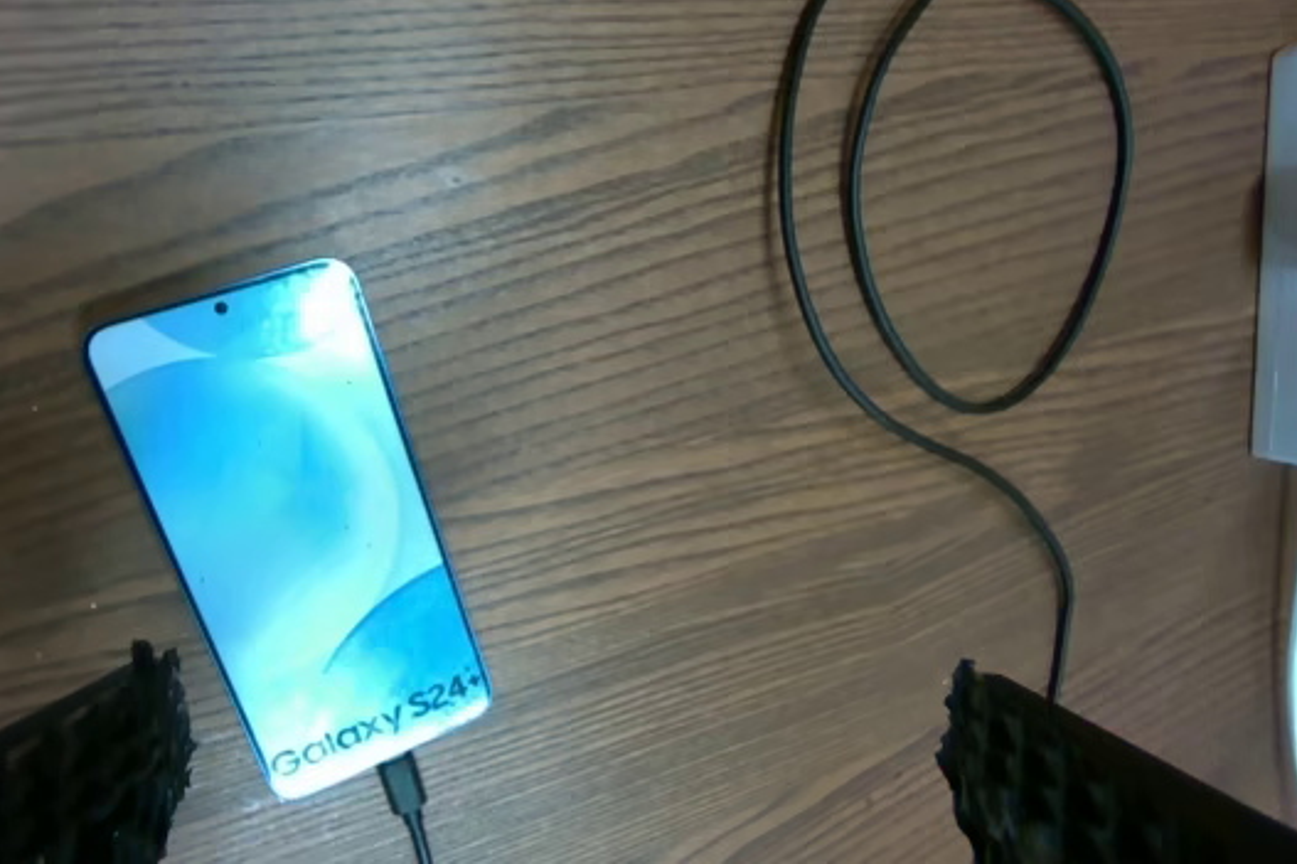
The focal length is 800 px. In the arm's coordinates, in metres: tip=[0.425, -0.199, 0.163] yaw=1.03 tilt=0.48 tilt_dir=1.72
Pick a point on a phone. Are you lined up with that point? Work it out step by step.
Phone: pixel (239, 375)
Going straight down, the gripper lands at: (369, 454)
Error right in the image ≈ -0.036 m
Error up in the image ≈ 0.025 m
Image right, in the arm's axes = (cos(yaw), sin(yaw)) = (cos(1.03), sin(1.03)) = (0.515, 0.857)
Image up, in the arm's axes = (-sin(yaw), cos(yaw)) = (-0.857, 0.515)
Move = error right · image right + error up · image up = -0.036 · (0.515, 0.857) + 0.025 · (-0.857, 0.515) = (-0.040, -0.018) m
New position = tip + move = (0.425, -0.199) + (-0.040, -0.018) = (0.385, -0.217) m
Distance to move = √((-0.040)² + (-0.018)²) = 0.044 m
Lined up (within 0.02 m)? 0.044 ≥ 0.02, so no
